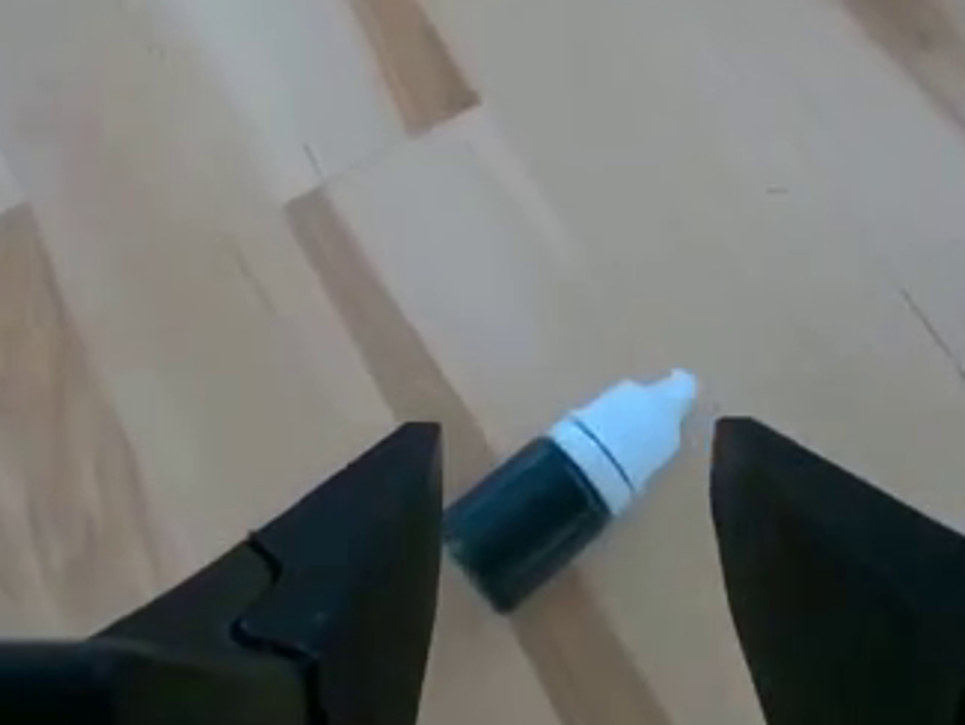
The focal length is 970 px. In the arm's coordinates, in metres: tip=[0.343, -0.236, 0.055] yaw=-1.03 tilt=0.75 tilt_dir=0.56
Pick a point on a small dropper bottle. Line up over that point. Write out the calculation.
Small dropper bottle: pixel (527, 518)
Where the gripper would land: (568, 533)
Offset right in the picture ≈ -0.006 m
Offset up in the picture ≈ 0.002 m
Picture right, in the arm's axes = (cos(yaw), sin(yaw)) = (cos(-1.03), sin(-1.03)) = (0.515, -0.857)
Picture up, in the arm's axes = (-sin(yaw), cos(yaw)) = (0.857, 0.515)
Move = offset right · picture right + offset up · picture up = -0.006 · (0.515, -0.857) + 0.002 · (0.857, 0.515) = (-0.001, 0.006) m
Target = tip + move = (0.343, -0.236) + (-0.001, 0.006) = (0.342, -0.230) m
Distance to move = √((-0.001)² + 0.006²) = 0.006 m
Lined up to begin with (within 0.02 m)? 0.006 < 0.02, so yes
